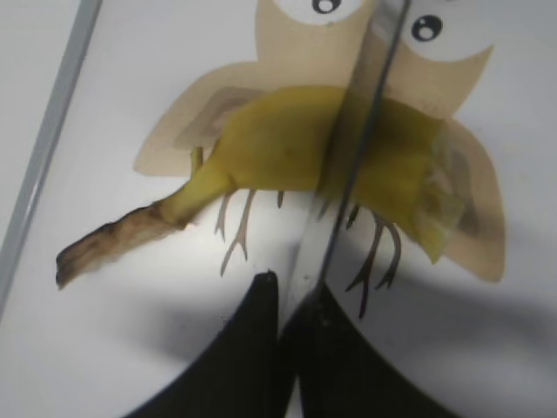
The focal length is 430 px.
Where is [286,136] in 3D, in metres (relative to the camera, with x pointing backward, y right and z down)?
(-0.136, 0.002, -0.019)

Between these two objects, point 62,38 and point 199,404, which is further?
point 62,38

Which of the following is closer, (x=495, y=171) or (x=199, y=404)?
(x=199, y=404)

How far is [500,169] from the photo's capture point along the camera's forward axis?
0.15m

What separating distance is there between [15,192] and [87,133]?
1.40 inches

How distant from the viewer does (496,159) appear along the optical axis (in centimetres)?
15.3

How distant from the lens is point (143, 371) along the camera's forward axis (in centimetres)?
16.0

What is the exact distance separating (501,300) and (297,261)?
0.07m

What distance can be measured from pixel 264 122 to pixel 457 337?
0.337 feet

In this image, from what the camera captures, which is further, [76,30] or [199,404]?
[76,30]

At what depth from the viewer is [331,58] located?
0.15m

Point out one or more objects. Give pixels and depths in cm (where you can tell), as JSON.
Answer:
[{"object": "blade", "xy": [357, 131]}, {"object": "banana", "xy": [271, 148], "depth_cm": 13.6}]

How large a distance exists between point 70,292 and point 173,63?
9.4 cm

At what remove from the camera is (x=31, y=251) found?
163 millimetres

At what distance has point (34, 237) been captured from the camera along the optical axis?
0.16m

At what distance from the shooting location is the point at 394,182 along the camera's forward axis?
13.7 centimetres

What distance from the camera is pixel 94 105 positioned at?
16.1 cm

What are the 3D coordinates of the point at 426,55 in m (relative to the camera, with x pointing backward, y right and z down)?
(-0.153, 0.052, -0.050)
